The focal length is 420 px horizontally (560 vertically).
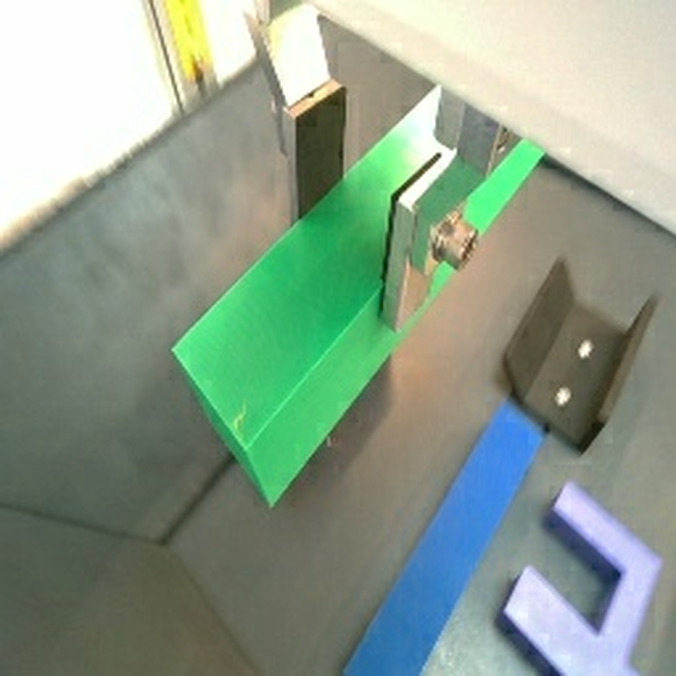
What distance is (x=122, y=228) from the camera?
0.334 m

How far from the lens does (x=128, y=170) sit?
34.0 centimetres

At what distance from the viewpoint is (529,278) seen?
0.448 metres

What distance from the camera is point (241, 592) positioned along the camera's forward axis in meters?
0.323

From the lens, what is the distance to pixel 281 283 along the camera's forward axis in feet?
0.495

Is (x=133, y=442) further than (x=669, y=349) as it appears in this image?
No

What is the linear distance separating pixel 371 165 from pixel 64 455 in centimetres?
27.8

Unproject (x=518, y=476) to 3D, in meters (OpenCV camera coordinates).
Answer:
(0.144, 0.078, 0.313)

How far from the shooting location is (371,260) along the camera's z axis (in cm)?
15.6

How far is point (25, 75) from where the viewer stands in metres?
0.347

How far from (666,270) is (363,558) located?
40.0 cm

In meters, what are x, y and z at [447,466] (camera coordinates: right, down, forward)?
(0.102, 0.082, 0.359)

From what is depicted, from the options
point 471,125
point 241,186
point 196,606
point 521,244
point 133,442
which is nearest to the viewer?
point 471,125

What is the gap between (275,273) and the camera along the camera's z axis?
0.502 ft

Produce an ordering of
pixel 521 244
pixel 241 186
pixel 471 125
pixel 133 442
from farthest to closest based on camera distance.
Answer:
pixel 521 244 > pixel 241 186 > pixel 133 442 > pixel 471 125

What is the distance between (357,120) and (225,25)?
0.543ft

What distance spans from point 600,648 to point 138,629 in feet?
0.991

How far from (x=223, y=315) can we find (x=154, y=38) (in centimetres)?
36.5

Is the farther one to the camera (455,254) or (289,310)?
(289,310)

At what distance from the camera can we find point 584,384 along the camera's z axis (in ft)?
1.242

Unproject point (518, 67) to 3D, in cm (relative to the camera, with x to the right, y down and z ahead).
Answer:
(2.8, -3.0, 6.0)

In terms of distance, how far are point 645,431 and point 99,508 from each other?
0.461m

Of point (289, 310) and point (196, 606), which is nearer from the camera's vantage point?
point (289, 310)
